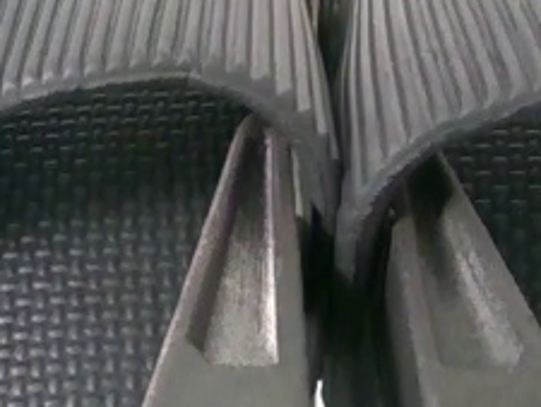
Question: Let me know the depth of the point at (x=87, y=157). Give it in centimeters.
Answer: The point at (x=87, y=157) sits about 11.1 cm away.

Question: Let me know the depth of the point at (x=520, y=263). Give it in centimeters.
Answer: The point at (x=520, y=263) sits about 10.6 cm away.

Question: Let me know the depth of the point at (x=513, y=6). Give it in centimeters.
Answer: The point at (x=513, y=6) sits about 7.8 cm away.

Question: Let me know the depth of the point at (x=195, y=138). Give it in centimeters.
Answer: The point at (x=195, y=138) sits about 11.1 cm away.

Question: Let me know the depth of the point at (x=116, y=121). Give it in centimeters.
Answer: The point at (x=116, y=121) sits about 11.3 cm away.

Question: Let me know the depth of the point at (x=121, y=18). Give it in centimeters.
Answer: The point at (x=121, y=18) sits about 7.8 cm away.

